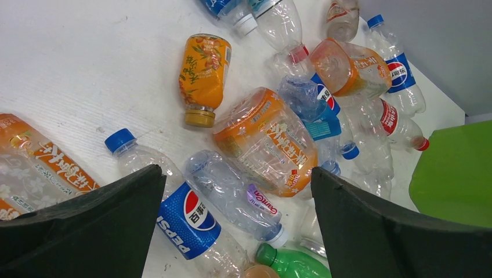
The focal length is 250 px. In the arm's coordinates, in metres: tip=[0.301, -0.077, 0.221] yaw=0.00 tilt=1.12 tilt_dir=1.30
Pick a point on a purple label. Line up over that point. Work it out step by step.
Purple label: at (257, 198)
Where the gripper would land: (162, 177)
Offset right in the picture ≈ 0.131 m
Offset up in the picture ≈ -0.028 m
Picture right, in the arm's axes = (cos(yaw), sin(yaw)) = (cos(0.00), sin(0.00)) = (1.000, 0.000)
Picture up, in the arm's axes = (-sin(yaw), cos(yaw)) = (0.000, 1.000)
Move = offset right × picture right + offset up × picture up = 0.131 × (1.000, 0.000) + (-0.028) × (0.000, 1.000) = (0.131, -0.028) m
Target = tip + move = (0.301, -0.077) + (0.131, -0.028) = (0.432, -0.105) m
Distance to move = √(0.131² + (-0.028)²) = 0.134 m
Already lined up (within 0.02 m)? 0.134 ≥ 0.02, so no
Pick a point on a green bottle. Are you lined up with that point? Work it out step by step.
Green bottle: at (292, 263)
Where the gripper would land: (162, 177)
Offset right in the picture ≈ 0.184 m
Offset up in the picture ≈ -0.123 m
Picture right, in the arm's axes = (cos(yaw), sin(yaw)) = (cos(0.00), sin(0.00)) = (1.000, 0.000)
Picture up, in the arm's axes = (-sin(yaw), cos(yaw)) = (0.000, 1.000)
Move = offset right × picture right + offset up × picture up = 0.184 × (1.000, 0.000) + (-0.123) × (0.000, 1.000) = (0.184, -0.123) m
Target = tip + move = (0.301, -0.077) + (0.184, -0.123) = (0.485, -0.200) m
Distance to move = √(0.184² + (-0.123)²) = 0.221 m
Lined up (within 0.02 m)? 0.221 ≥ 0.02, so no
